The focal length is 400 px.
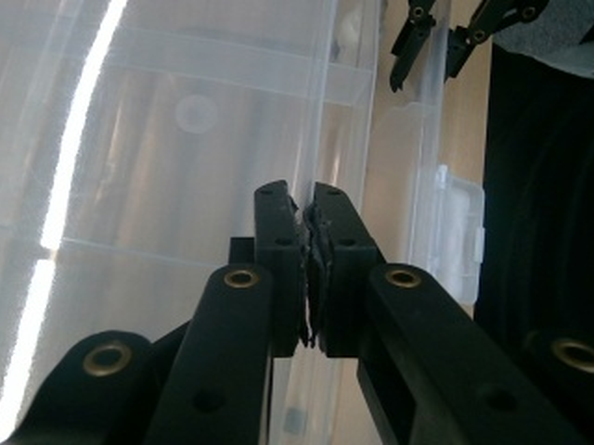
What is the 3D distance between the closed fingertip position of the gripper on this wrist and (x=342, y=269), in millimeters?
29

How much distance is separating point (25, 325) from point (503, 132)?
1.249 ft

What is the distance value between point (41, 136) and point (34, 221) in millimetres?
46

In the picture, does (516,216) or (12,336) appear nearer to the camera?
(12,336)

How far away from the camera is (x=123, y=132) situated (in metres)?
0.211

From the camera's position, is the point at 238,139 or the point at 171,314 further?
the point at 238,139

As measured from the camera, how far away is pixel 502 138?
0.359 meters

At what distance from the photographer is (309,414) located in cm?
27.0

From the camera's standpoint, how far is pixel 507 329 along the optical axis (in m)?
0.318

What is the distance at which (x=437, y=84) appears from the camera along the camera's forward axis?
21.2 centimetres

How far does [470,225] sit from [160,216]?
6.76 inches

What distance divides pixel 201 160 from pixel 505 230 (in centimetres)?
24.1

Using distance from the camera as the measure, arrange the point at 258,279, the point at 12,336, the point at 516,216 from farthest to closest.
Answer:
the point at 516,216
the point at 12,336
the point at 258,279

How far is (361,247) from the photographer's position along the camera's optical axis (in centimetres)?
8.7

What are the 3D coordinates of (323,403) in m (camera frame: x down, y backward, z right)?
(0.122, -0.272, 0.017)

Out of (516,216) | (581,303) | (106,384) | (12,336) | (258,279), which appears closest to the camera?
(106,384)

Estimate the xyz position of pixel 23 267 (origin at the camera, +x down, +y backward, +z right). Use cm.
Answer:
(2.3, -19.2, -13.8)

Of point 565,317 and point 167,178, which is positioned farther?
point 565,317

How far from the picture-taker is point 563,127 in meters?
0.336

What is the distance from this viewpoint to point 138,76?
0.217 m

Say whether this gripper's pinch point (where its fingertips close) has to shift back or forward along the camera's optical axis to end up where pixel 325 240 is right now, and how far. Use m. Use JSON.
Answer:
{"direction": "back", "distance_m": 0.021}

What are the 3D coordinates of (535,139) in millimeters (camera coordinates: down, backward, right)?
(-67, -342, 194)

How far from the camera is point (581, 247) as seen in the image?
29.5 centimetres

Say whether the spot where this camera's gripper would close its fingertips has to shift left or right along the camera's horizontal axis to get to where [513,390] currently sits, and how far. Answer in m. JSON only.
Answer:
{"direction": "right", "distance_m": 0.027}

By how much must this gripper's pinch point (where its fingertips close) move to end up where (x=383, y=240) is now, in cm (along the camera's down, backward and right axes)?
(0.5, -18.3, 6.1)

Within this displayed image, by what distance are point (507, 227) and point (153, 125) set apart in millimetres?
270

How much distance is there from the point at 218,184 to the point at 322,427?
0.579 ft
